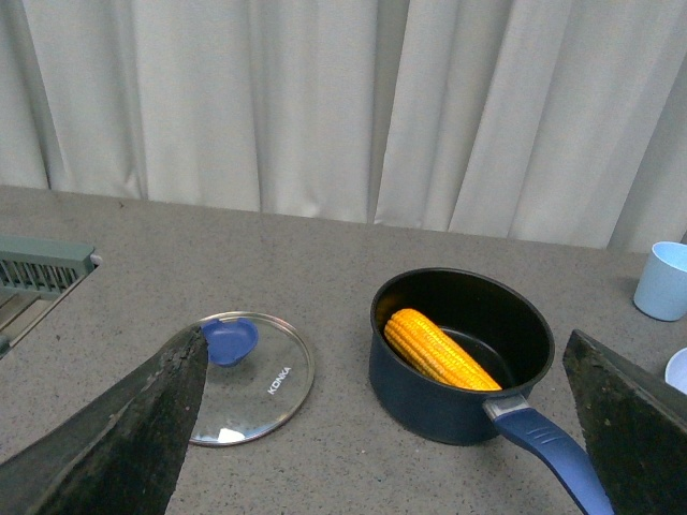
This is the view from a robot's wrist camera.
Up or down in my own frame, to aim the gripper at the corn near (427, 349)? down
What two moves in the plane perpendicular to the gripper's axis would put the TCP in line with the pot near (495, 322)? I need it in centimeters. right 15.8 cm / down 22.4 cm
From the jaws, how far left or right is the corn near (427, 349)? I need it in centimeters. right 7.1 cm
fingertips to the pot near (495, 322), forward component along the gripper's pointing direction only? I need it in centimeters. 29.7 cm
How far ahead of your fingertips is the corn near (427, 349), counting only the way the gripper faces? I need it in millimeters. 236 mm
